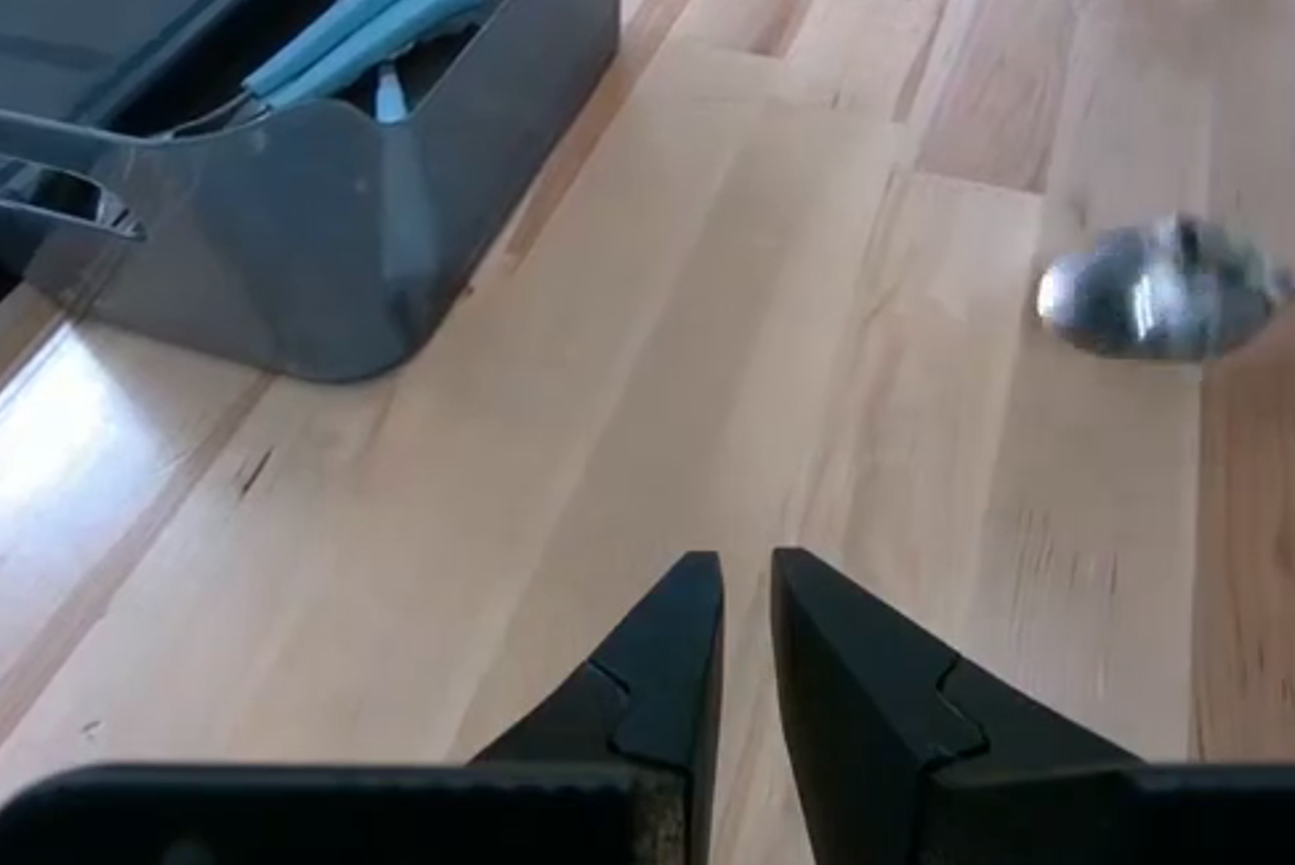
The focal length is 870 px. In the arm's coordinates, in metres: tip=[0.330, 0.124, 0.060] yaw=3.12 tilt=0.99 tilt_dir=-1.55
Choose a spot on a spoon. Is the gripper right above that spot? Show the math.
Spoon: pixel (1168, 296)
Where the gripper would land: (753, 758)
Gap right in the image ≈ 0.110 m
Gap up in the image ≈ 0.107 m
Image right, in the arm's axes = (cos(yaw), sin(yaw)) = (cos(3.12), sin(3.12)) = (-1.000, 0.022)
Image up, in the arm's axes = (-sin(yaw), cos(yaw)) = (-0.022, -1.000)
Move = gap right * image right + gap up * image up = 0.110 * (-1.000, 0.022) + 0.107 * (-0.022, -1.000) = (-0.112, -0.105) m
New position = tip + move = (0.330, 0.124) + (-0.112, -0.105) = (0.218, 0.019) m
Length of the move = sqrt((-0.112)^2 + (-0.105)^2) = 0.154 m
Lined up (within 0.02 m)? 0.154 >= 0.02, so no
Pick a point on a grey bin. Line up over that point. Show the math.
Grey bin: pixel (293, 243)
Where the gripper would land: (753, 758)
Gap right in the image ≈ -0.091 m
Gap up in the image ≈ 0.090 m
Image right, in the arm's axes = (cos(yaw), sin(yaw)) = (cos(3.12), sin(3.12)) = (-1.000, 0.022)
Image up, in the arm's axes = (-sin(yaw), cos(yaw)) = (-0.022, -1.000)
Move = gap right * image right + gap up * image up = -0.091 * (-1.000, 0.022) + 0.090 * (-0.022, -1.000) = (0.089, -0.092) m
New position = tip + move = (0.330, 0.124) + (0.089, -0.092) = (0.419, 0.032) m
Length of the move = sqrt(0.089^2 + (-0.092)^2) = 0.128 m
Lined up to begin with (within 0.02 m)? 0.128 >= 0.02, so no
